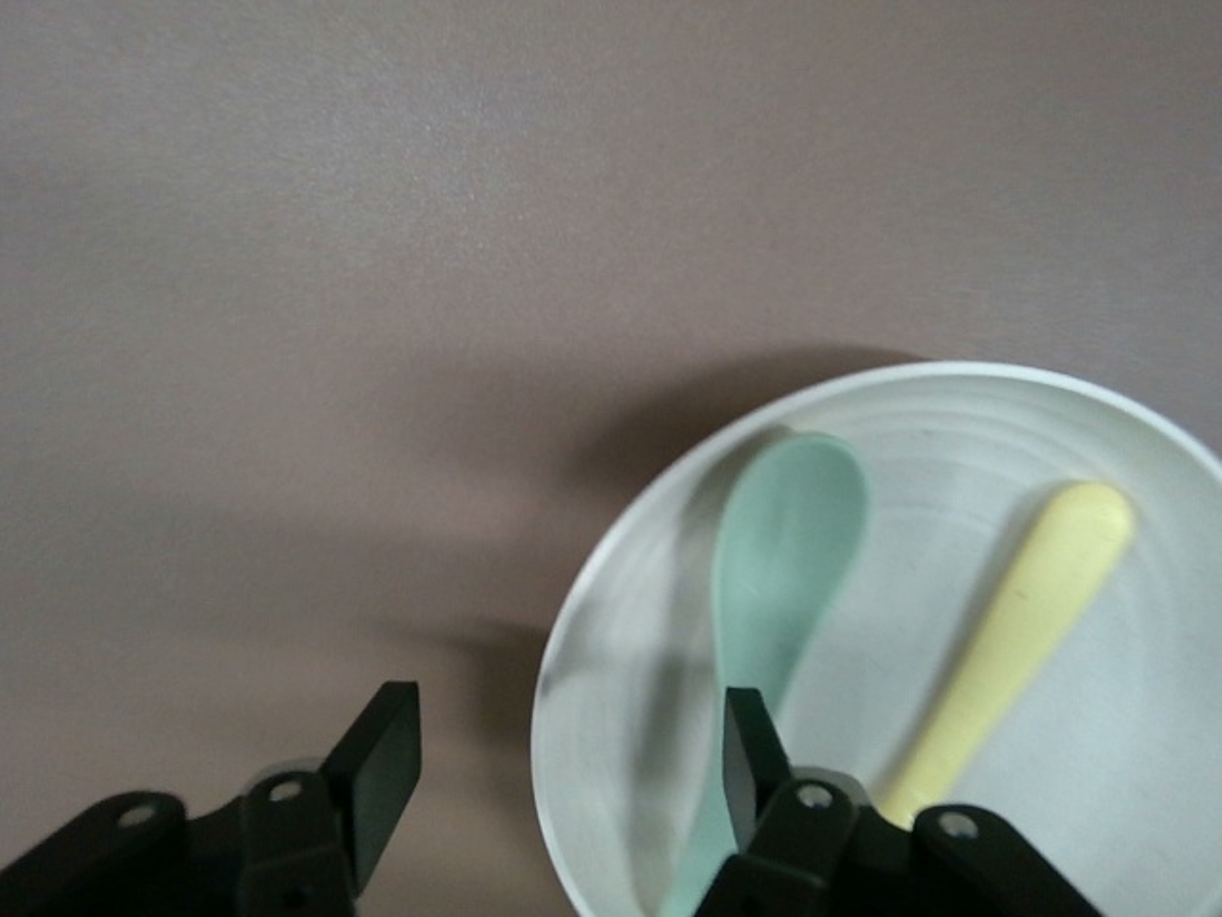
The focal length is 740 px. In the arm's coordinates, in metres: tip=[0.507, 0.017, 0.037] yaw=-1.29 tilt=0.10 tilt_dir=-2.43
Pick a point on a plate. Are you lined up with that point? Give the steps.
Plate: at (1100, 765)
Spot straight below the gripper: (572, 684)
Gap right in the picture ≈ 0.154 m
Gap up in the picture ≈ -0.037 m
Picture right, in the arm's axes = (cos(yaw), sin(yaw)) = (cos(-1.29), sin(-1.29)) = (0.277, -0.961)
Picture up, in the arm's axes = (-sin(yaw), cos(yaw)) = (0.961, 0.277)
Move = gap right × picture right + gap up × picture up = 0.154 × (0.277, -0.961) + (-0.037) × (0.961, 0.277) = (0.007, -0.158) m
Target = tip + move = (0.507, 0.017) + (0.007, -0.158) = (0.514, -0.141) m
Length of the move = √(0.007² + (-0.158)²) = 0.158 m
Lined up (within 0.02 m)? 0.158 ≥ 0.02, so no
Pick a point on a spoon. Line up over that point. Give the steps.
Spoon: at (1079, 535)
Spot straight below the gripper: (572, 684)
Gap right in the picture ≈ 0.134 m
Gap up in the picture ≈ 0.035 m
Picture right, in the arm's axes = (cos(yaw), sin(yaw)) = (cos(-1.29), sin(-1.29)) = (0.277, -0.961)
Picture up, in the arm's axes = (-sin(yaw), cos(yaw)) = (0.961, 0.277)
Move = gap right × picture right + gap up × picture up = 0.134 × (0.277, -0.961) + 0.035 × (0.961, 0.277) = (0.071, -0.119) m
Target = tip + move = (0.507, 0.017) + (0.071, -0.119) = (0.578, -0.102) m
Length of the move = √(0.071² + (-0.119)²) = 0.139 m
Already lined up (within 0.02 m)? 0.139 ≥ 0.02, so no
